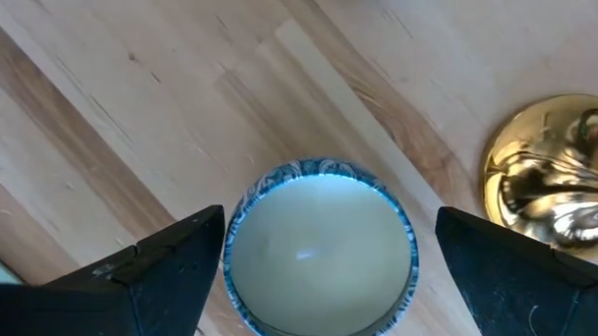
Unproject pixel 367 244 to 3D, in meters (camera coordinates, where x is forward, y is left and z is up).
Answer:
(0.102, -0.022, -0.025)

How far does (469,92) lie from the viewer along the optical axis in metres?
0.12

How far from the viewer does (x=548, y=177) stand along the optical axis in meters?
0.11

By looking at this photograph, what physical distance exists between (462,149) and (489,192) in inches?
0.77

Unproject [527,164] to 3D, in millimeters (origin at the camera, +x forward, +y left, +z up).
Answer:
(117, -86, 1)

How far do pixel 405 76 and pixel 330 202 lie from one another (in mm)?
61

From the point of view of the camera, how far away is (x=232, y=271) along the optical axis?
0.10 metres

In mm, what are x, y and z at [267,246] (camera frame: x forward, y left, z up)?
(102, 10, -25)

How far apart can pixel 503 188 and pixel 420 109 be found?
0.145 ft

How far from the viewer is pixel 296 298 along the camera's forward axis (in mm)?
105

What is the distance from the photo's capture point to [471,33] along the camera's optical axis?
121 millimetres

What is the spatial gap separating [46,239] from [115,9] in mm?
97

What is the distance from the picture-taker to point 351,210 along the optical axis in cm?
9.9

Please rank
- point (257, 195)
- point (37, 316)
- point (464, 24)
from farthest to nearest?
point (464, 24) > point (257, 195) > point (37, 316)

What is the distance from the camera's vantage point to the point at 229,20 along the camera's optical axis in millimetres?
122

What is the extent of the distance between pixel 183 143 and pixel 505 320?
0.12 metres

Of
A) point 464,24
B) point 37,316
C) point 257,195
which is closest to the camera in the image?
point 37,316

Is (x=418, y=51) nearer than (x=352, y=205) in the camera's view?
No

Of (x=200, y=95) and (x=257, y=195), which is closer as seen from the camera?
(x=257, y=195)

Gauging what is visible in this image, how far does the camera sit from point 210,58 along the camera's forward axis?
124mm

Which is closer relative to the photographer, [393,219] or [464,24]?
[393,219]

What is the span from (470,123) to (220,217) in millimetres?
101

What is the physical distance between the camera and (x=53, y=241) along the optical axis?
5.19 inches
